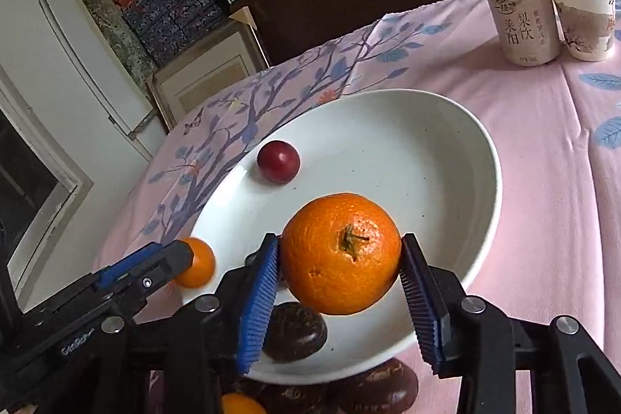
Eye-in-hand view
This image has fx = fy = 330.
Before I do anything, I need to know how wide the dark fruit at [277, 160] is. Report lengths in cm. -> 4.0
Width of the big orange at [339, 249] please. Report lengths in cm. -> 4.1
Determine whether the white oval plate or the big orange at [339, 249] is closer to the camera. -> big orange
